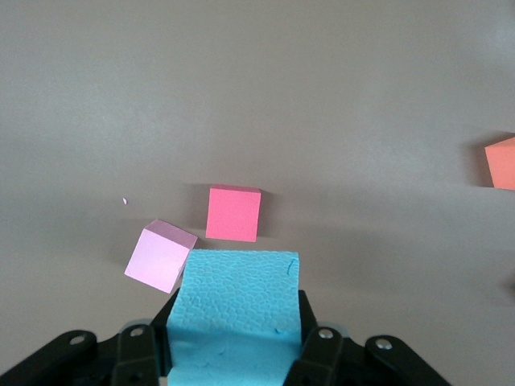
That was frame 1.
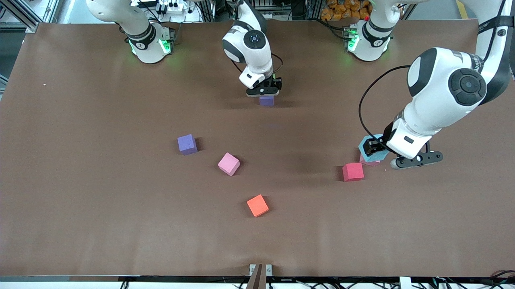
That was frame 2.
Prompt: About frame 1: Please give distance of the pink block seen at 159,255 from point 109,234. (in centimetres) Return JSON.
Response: {"result_cm": 10.2}

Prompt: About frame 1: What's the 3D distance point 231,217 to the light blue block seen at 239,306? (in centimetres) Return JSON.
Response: {"result_cm": 24.1}

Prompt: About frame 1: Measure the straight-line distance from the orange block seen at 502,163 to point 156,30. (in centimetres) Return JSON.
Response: {"result_cm": 49.1}

